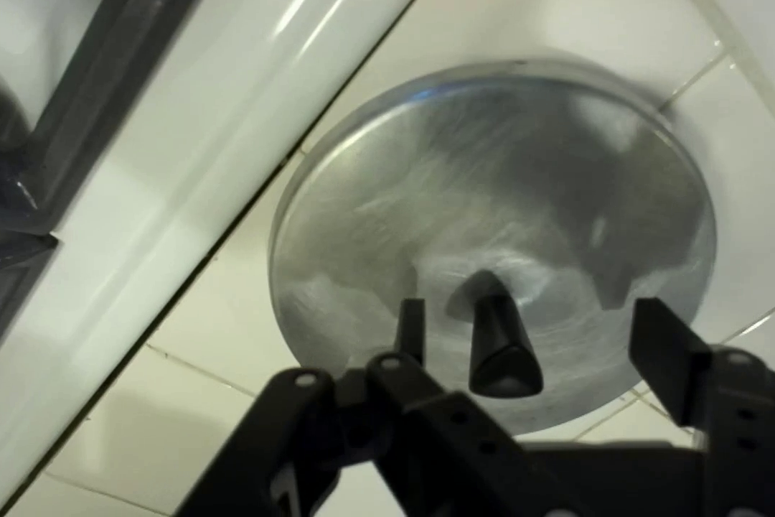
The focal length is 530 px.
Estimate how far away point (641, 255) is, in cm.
17.2
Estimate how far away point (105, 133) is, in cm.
17.3
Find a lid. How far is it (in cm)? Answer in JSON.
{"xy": [506, 173], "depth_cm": 15.4}
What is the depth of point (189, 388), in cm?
23.8
